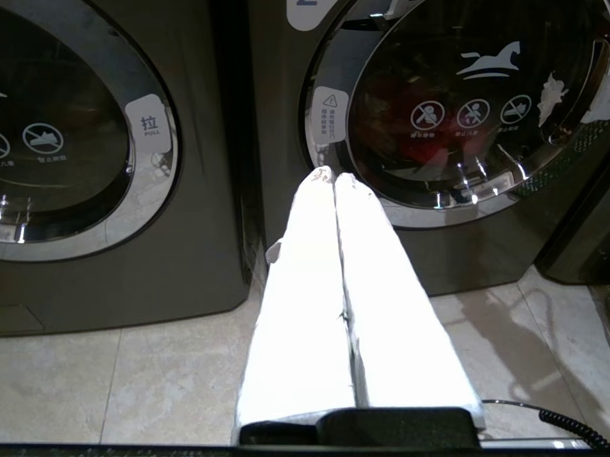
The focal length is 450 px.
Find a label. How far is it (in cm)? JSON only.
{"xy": [144, 110], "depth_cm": 64.8}
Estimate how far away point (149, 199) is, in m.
0.771
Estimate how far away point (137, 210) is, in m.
0.783
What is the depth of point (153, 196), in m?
0.769
